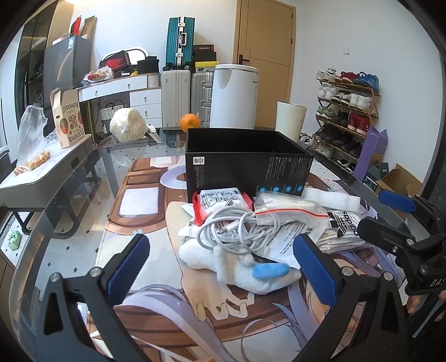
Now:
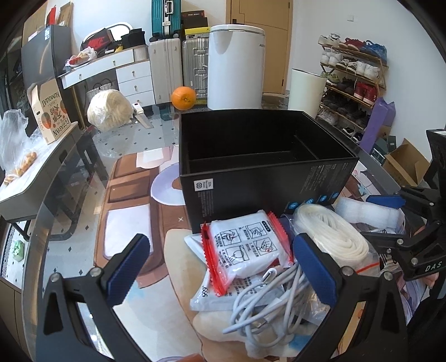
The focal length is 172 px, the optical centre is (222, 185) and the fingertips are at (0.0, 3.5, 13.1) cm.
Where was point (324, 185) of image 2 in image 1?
[285, 175]
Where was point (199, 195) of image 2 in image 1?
[195, 168]
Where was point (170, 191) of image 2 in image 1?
[174, 181]
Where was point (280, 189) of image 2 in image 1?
[250, 173]
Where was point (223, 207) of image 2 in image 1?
[210, 183]
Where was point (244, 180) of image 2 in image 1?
[224, 162]
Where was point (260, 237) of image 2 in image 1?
[230, 195]
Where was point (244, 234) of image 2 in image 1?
[220, 194]
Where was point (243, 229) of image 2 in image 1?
[220, 192]
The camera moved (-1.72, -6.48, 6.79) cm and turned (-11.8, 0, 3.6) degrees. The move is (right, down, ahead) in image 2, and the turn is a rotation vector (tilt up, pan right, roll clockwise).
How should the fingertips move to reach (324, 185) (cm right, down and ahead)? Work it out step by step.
Same point in image 1: (285, 175)
Lens distortion: large, but it mostly cancels out here
Corrected for the turn = (285, 175) rotated by (11.8, 0, -3.6) degrees = (285, 134)
Shift in y = 134 - 185 = -51 px
Pixels from centre = 134 - 185 = -51 px
Depth = (focal length · move down - pixels from centre · move ahead) / shift = (172 · (-6.48) - (-51) · 6.79) / (-51) = (-1114.56 - (-346.29)) / (-51) = -768.27 / (-51) = 15.1 cm
Right of the camera ≈ 10.3 cm
Down from the camera ≈ 0.0 cm
From the fingertips = (right, down, depth) - fingertips = (10.3, 0.0, 15.1) - (0.0, 3.5, 13.1) = (10.3, -3.5, 2.0) cm
Is that point where the fingertips would close? no
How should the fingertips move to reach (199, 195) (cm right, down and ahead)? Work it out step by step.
Same point in image 1: (195, 168)
Lens distortion: small
Corrected for the turn = (195, 168) rotated by (11.8, 0, -3.6) degrees = (192, 133)
Shift in y = 133 - 195 = -62 px
Pixels from centre = 133 - 185 = -52 px
Depth = (focal length · move down - pixels from centre · move ahead) / shift = (172 · (-6.48) - (-52) · 6.79) / (-62) = (-1114.56 - (-353.08)) / (-62) = -761.48 / (-62) = 12.3 cm
Right of the camera = (x - centre x) · depth / focal length = (199 - 222) · 12.3 / 172 = -1.6 cm
Down from the camera = (y - centre y) · depth / focal length = (195 - 185) · 12.3 / 172 = 0.7 cm
From the fingertips = (right, down, depth) - fingertips = (-1.6, 0.7, 12.3) - (0.0, 3.5, 13.1) = (-1.6, -2.8, -0.8) cm
Is that point where the fingertips would close? no
